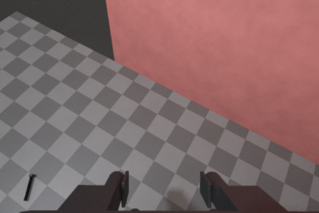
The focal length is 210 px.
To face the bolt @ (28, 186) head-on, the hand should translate 0.16 meters to the left and 0.04 meters down.
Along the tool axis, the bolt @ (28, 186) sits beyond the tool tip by 0.09 meters.
